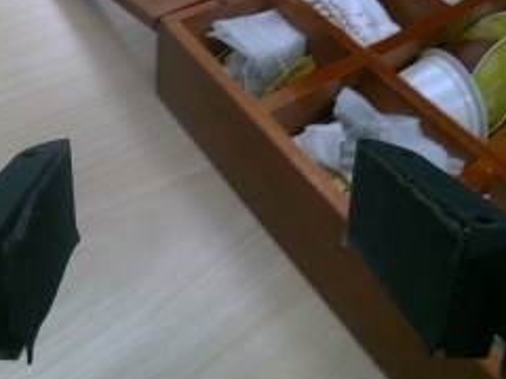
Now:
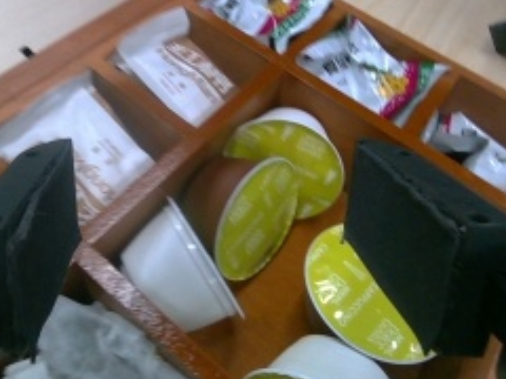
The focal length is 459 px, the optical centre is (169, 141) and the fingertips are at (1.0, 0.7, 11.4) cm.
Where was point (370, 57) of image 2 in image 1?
out of view
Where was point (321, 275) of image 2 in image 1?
out of view
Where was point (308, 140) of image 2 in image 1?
out of view
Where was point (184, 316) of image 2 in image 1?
[453, 118]
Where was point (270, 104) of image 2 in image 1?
out of view
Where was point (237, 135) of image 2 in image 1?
[476, 27]
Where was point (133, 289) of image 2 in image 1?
[414, 89]
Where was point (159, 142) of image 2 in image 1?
[409, 19]
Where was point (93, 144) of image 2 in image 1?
[357, 11]
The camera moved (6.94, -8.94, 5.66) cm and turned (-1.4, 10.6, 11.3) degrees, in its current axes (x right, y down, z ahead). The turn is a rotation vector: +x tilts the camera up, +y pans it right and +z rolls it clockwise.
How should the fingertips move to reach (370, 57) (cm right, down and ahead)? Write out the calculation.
In image 1: out of view, so can't triangulate
Depth by eye ≈ 23.7 cm
Right of the camera = (x - centre x) · depth / focal length = (370 - 169) · 23.7 / 459 = 10.4 cm
Down from the camera = (y - centre y) · depth / focal length = (57 - 141) · 23.7 / 459 = -4.3 cm
From the fingertips = (right, down, depth) - fingertips = (10.4, -4.3, 23.7) - (1.0, 0.7, 11.4) = (9.4, -5.0, 12.3) cm
If I closed now, would that point be between the fingertips? no
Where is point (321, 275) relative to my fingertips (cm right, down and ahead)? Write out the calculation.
In image 1: out of view, so can't triangulate
Depth by eye ≈ 16.7 cm
Right of the camera = (x - centre x) · depth / focal length = (321 - 169) · 16.7 / 459 = 5.5 cm
Down from the camera = (y - centre y) · depth / focal length = (275 - 141) · 16.7 / 459 = 4.9 cm
From the fingertips = (right, down, depth) - fingertips = (5.5, 4.9, 16.7) - (1.0, 0.7, 11.4) = (4.5, 4.2, 5.3) cm
If I closed now, would that point be between the fingertips? no
